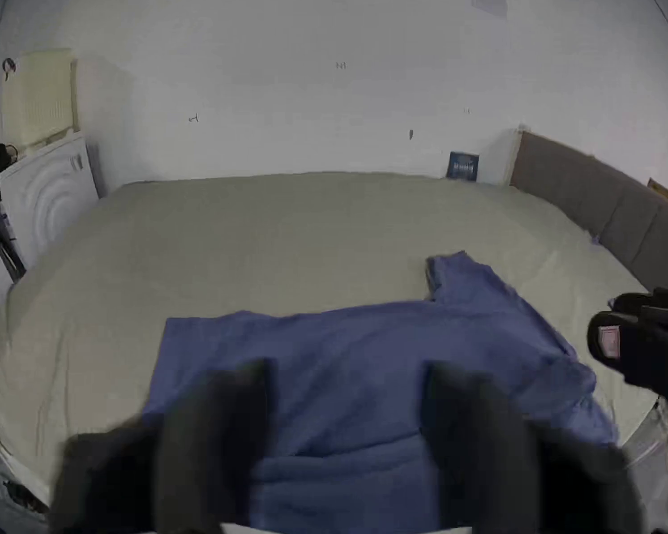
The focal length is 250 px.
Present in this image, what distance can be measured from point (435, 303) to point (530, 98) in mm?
1335

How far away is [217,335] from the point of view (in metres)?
0.345

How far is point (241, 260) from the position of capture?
492 millimetres

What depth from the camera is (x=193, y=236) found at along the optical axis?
56.2 cm

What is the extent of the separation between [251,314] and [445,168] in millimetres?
1147

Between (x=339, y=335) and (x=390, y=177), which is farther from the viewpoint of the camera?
(x=390, y=177)

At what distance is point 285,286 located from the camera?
437mm

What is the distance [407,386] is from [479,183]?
1097 mm

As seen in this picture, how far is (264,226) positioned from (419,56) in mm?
972

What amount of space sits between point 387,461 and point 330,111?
112.3 centimetres

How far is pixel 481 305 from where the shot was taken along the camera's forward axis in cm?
40.0

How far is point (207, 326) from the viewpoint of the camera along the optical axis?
14.06 inches

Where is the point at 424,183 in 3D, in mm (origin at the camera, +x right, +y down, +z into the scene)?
(370, -345, 966)

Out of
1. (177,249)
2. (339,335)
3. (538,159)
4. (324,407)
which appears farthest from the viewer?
(538,159)

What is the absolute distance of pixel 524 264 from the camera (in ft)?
1.659

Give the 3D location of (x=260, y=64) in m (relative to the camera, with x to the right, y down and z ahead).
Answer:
(-0.313, -0.815, 0.787)

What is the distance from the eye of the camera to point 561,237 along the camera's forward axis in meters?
0.597

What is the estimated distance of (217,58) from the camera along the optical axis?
2.441 ft

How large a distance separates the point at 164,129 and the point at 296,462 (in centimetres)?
130.1

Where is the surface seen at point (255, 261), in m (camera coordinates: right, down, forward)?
(-0.156, -0.010, 0.491)

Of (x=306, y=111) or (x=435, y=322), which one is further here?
(x=306, y=111)

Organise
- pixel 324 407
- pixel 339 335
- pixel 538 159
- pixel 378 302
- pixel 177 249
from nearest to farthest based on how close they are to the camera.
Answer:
pixel 324 407 → pixel 339 335 → pixel 378 302 → pixel 177 249 → pixel 538 159

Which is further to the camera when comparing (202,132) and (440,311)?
(202,132)
